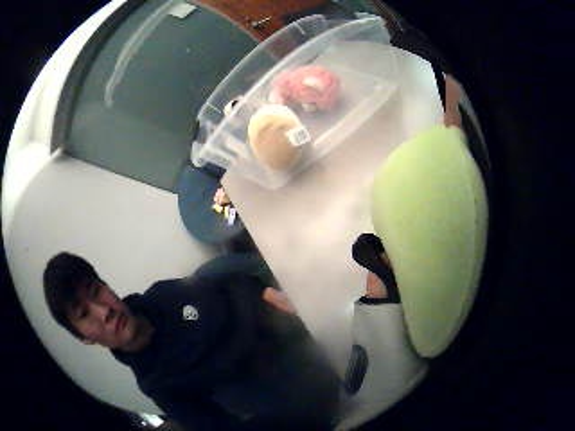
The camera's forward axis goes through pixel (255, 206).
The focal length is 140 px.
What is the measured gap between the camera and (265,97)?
0.125 metres

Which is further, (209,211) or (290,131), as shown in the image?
(209,211)

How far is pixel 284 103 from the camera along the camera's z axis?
0.453 feet

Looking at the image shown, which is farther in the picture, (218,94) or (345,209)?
(218,94)

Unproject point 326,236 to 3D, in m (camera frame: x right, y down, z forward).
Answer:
(0.110, 0.047, 0.200)

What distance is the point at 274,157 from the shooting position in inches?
8.42

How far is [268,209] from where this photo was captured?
0.298m

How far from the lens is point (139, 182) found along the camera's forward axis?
1.124 metres

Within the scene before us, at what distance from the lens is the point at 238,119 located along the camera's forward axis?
0.139m

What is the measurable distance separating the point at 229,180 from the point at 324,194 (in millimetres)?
310

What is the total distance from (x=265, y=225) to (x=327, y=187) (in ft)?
0.477

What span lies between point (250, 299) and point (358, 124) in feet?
1.843

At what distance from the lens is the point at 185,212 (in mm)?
1168

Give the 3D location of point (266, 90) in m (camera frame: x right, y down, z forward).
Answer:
(0.012, -0.118, 0.116)

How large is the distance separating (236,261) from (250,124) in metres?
0.607

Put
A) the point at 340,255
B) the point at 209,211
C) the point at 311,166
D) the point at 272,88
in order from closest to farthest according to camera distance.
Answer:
the point at 272,88
the point at 340,255
the point at 311,166
the point at 209,211

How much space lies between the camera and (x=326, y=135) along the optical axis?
0.637 feet

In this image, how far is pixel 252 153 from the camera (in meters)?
0.197

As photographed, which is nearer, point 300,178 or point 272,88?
point 272,88

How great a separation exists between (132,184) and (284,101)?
4.983ft

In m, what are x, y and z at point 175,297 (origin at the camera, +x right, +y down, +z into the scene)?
(-0.226, 0.258, 0.313)

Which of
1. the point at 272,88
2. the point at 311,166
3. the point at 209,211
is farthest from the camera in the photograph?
the point at 209,211

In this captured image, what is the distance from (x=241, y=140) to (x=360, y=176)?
18.6cm
